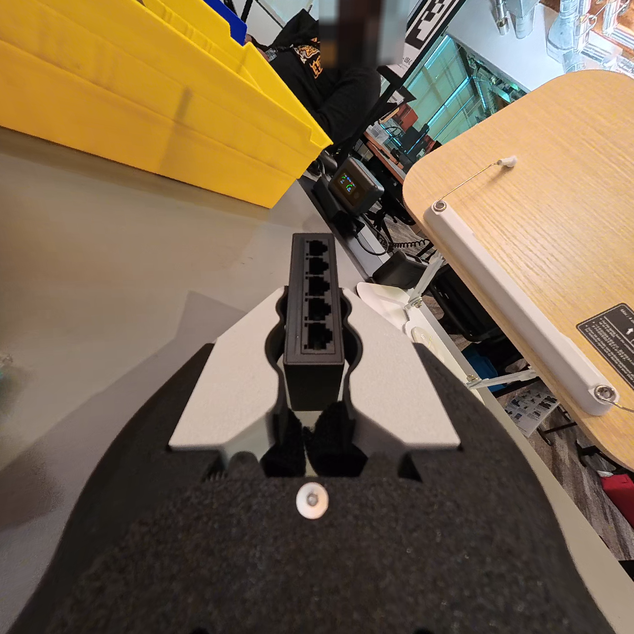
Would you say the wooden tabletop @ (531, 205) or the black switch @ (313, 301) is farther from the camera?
the wooden tabletop
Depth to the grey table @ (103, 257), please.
about 15.8 cm
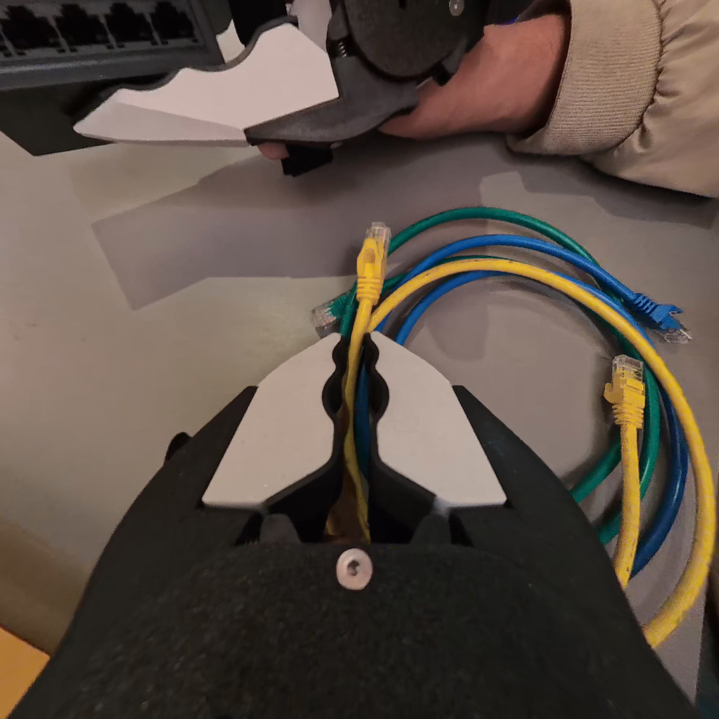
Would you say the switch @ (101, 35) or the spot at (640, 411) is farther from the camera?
the spot at (640, 411)
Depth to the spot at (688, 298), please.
about 19.6 cm
